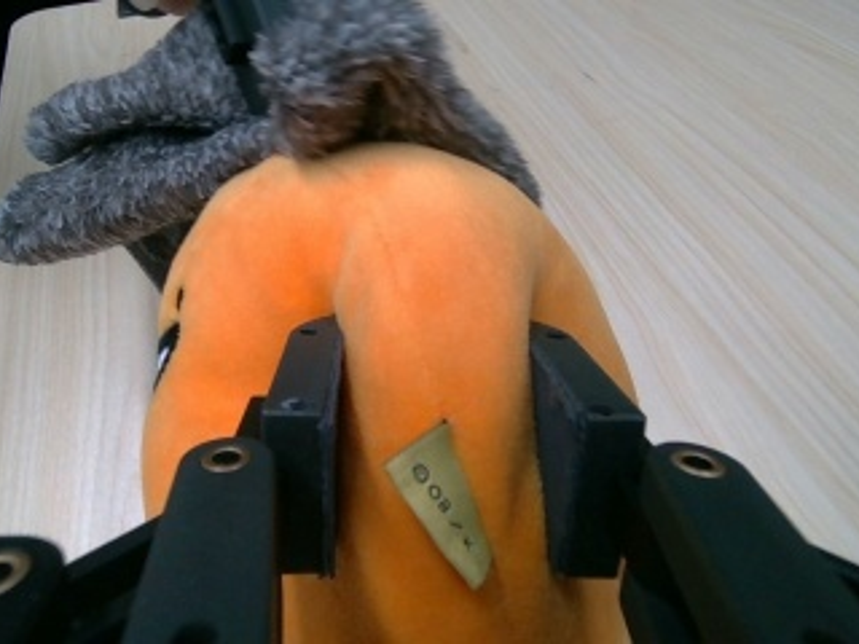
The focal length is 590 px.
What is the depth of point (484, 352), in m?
0.085
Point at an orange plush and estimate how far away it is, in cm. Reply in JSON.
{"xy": [403, 253], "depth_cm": 8.8}
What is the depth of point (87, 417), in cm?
21.4
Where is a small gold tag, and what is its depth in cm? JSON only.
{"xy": [444, 505], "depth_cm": 8.1}
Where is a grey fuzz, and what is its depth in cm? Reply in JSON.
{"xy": [189, 132], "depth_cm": 14.3}
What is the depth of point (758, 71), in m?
0.346
